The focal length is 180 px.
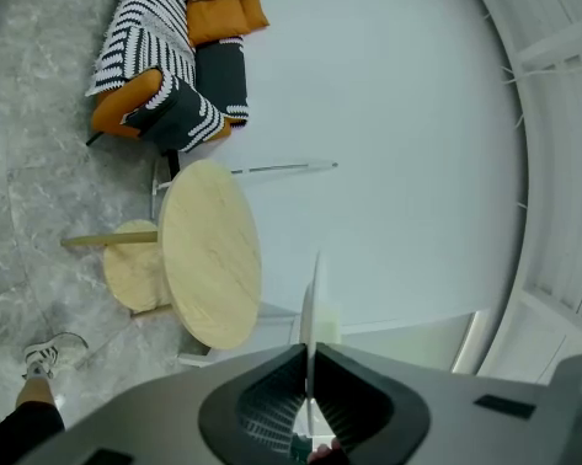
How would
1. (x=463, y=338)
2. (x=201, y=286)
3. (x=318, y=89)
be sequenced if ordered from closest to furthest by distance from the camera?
1. (x=201, y=286)
2. (x=318, y=89)
3. (x=463, y=338)

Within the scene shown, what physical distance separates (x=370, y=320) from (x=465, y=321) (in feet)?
3.469

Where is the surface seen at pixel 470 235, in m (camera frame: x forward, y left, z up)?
(0.963, -1.250, 0.017)

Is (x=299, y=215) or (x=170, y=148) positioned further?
(x=299, y=215)

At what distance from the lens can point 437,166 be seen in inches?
36.58

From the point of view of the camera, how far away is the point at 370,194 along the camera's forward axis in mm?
1035

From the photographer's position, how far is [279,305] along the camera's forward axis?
1268 mm

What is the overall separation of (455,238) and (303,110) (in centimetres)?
128.1

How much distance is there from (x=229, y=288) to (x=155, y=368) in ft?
2.863

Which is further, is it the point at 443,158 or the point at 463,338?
the point at 463,338

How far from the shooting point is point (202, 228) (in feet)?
1.431

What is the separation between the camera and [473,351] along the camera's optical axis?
115.5cm

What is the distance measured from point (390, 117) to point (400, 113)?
7.0 centimetres

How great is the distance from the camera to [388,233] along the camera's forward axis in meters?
1.061

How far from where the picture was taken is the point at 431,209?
98.7 cm

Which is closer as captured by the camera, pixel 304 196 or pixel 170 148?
pixel 170 148

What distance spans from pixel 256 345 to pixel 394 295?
1006 millimetres

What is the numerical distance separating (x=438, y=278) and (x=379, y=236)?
0.585 metres

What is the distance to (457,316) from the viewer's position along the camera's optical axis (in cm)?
117.6

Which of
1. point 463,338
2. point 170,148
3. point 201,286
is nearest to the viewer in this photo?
point 201,286

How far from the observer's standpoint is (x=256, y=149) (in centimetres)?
107.6

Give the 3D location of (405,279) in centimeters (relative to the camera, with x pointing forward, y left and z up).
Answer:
(110.2, -78.6, -31.4)

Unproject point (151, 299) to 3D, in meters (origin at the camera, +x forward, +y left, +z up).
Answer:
(0.633, 0.569, -0.253)
